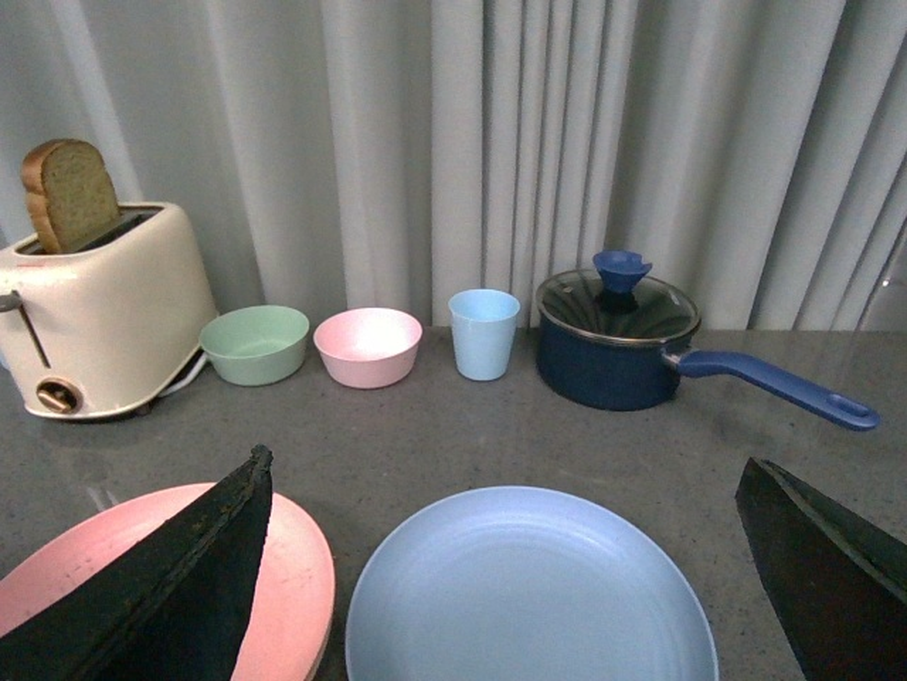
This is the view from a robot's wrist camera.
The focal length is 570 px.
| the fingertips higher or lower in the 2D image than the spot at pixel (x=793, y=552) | higher |
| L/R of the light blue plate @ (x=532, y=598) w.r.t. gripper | right |
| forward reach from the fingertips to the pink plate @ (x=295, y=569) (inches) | 7 |
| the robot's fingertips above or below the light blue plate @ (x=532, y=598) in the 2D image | above |
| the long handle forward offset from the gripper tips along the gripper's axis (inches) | 12 |
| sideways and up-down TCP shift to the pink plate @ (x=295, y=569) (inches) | left 5, down 10 |
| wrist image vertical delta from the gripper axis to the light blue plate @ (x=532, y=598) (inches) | down 11 |
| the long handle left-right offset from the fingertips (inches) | right 10 |
